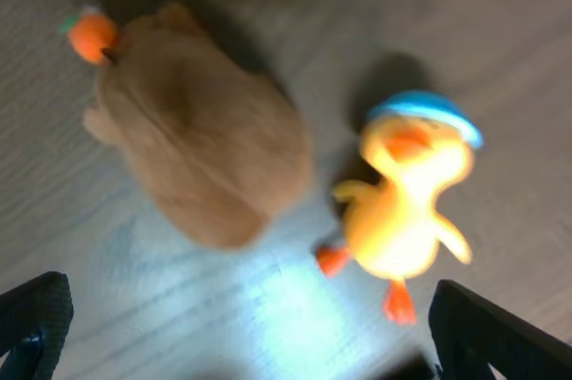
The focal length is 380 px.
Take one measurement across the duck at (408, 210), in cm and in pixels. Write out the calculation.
Actual size ~ 10.0 cm
Edge pixels: (377, 276), (457, 108)
Size in pixels = sqrt((457 - 377)**2 + (276 - 108)**2) = 186 px
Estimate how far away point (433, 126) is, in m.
0.19
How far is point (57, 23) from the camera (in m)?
0.20
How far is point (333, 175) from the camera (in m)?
0.23
